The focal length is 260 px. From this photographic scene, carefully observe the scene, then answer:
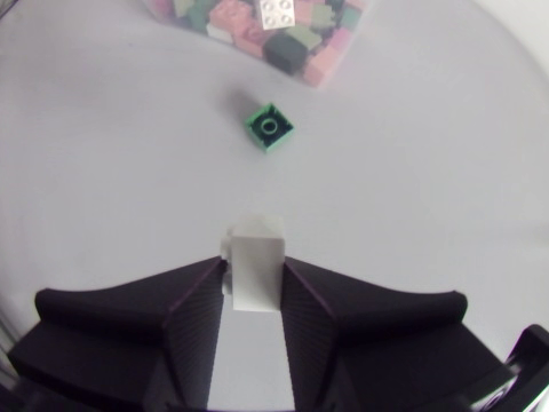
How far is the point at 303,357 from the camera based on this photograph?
0.064 metres

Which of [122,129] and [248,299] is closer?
[248,299]

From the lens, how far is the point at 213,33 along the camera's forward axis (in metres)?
0.226

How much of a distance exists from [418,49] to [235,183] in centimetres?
27.8

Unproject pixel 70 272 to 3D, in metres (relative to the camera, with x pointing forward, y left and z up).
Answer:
(0.216, 0.224, -0.079)

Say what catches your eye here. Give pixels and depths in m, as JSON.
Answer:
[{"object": "white brick", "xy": [255, 271], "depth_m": 0.095}, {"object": "green brick", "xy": [268, 127], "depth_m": 0.217}]

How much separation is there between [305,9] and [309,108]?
109mm

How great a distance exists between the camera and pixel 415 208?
0.750 feet

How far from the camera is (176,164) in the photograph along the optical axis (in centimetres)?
22.8

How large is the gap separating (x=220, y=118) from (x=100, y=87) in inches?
6.47

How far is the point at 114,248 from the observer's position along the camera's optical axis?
0.220m

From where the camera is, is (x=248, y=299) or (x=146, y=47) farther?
(x=146, y=47)

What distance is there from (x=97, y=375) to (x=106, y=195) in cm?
24.5

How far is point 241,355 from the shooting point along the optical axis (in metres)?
0.215

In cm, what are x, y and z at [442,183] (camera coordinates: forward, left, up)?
(23.1, -17.6, 2.1)

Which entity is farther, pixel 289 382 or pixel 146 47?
pixel 146 47

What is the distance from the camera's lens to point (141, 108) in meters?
0.232

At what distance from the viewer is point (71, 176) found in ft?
0.737
